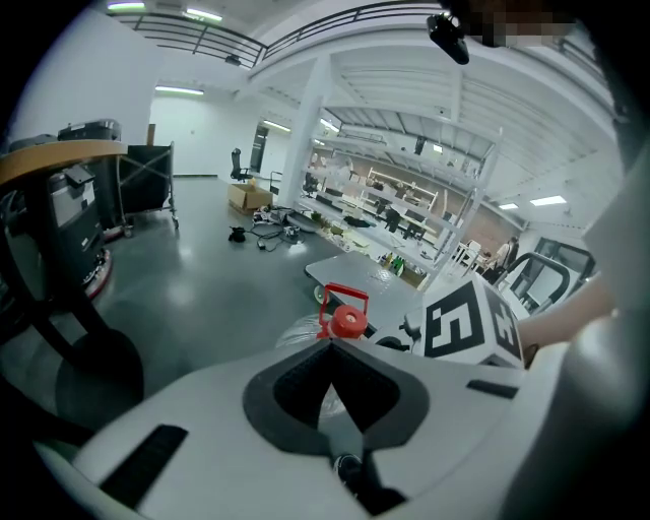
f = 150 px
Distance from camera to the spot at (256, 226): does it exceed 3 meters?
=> Nope
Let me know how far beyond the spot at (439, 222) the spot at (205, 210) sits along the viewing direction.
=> About 0.50 meters
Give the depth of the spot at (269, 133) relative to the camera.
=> About 5.64 meters
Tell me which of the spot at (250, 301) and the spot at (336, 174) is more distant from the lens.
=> The spot at (336, 174)
